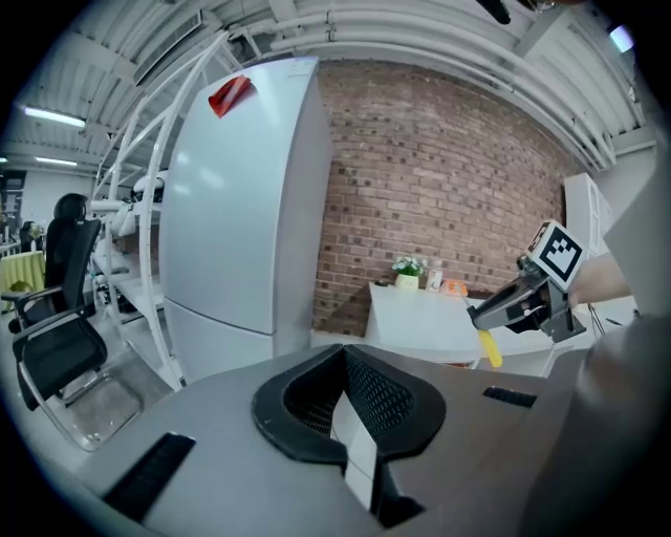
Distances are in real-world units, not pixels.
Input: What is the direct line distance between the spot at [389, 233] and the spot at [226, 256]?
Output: 80.7 centimeters.
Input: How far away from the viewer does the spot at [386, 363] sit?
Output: 7.6 centimeters.
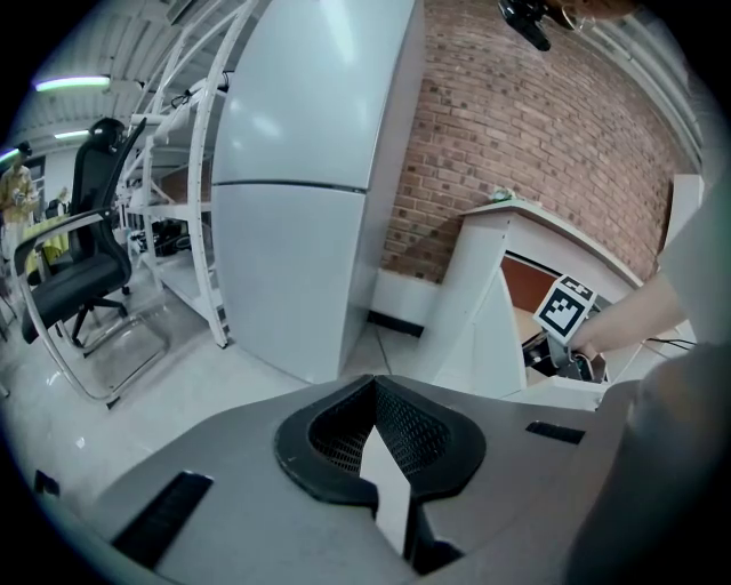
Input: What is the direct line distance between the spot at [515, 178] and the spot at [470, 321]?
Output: 81.8 centimeters.
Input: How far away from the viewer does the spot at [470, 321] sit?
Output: 39.4 centimeters.
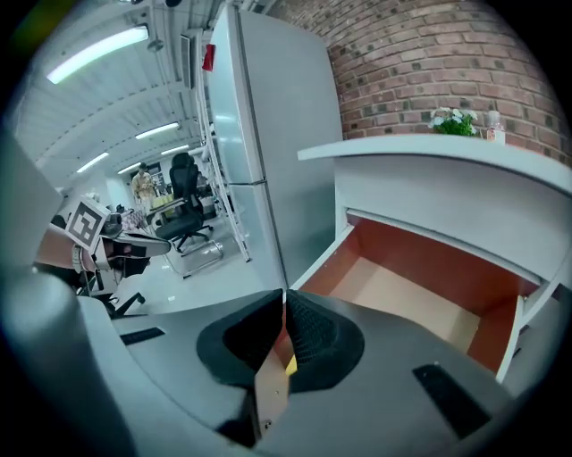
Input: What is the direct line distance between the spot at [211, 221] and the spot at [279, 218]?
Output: 231.4 centimeters.
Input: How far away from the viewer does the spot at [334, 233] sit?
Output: 79.6 centimeters.
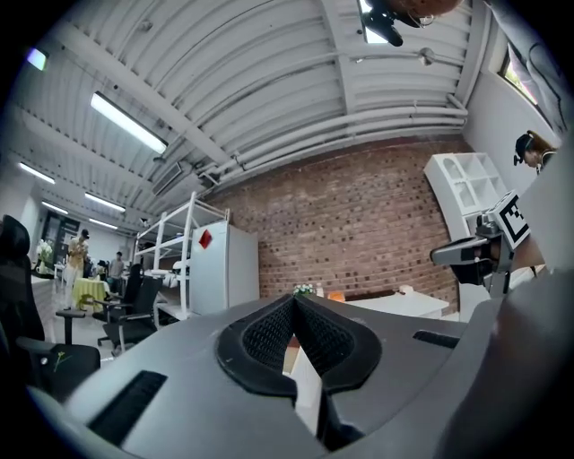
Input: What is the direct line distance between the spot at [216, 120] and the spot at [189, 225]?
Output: 142.2 centimeters.
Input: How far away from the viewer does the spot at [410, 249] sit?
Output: 105.7 centimeters.
